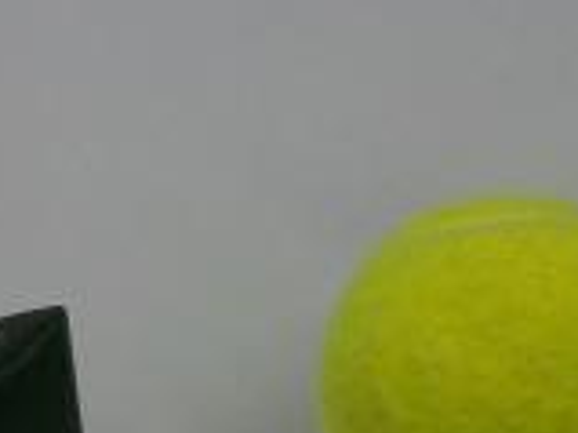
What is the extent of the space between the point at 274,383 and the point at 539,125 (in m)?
0.100

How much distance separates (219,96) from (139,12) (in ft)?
0.151

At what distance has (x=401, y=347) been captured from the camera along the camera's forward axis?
0.110 m

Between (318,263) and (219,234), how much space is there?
0.026 m

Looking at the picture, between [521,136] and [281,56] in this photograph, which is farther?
[281,56]

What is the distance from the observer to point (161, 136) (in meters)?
0.223

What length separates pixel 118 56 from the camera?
244 millimetres

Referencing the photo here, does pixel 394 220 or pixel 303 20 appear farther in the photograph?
pixel 303 20

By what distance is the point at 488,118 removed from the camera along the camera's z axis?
21.3 cm

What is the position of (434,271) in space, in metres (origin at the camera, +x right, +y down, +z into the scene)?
(0.021, 0.008, 0.112)

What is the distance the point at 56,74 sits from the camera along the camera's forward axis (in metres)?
0.242

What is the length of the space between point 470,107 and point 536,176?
0.029 metres

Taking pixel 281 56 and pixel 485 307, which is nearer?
pixel 485 307

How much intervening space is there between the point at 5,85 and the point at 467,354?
180 mm

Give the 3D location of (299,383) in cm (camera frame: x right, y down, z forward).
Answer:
(0.3, 3.7, 17.3)

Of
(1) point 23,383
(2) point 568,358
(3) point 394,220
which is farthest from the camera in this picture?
(3) point 394,220

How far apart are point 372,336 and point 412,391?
0.036 feet

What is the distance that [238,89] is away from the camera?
0.755ft

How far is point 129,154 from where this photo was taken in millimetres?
220

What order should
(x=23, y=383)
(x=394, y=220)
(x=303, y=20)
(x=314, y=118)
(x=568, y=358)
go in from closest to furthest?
(x=23, y=383)
(x=568, y=358)
(x=394, y=220)
(x=314, y=118)
(x=303, y=20)

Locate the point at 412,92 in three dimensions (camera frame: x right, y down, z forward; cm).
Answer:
(3.5, -3.4, 22.1)

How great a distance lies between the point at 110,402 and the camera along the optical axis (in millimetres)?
177

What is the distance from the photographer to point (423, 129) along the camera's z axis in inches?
8.39
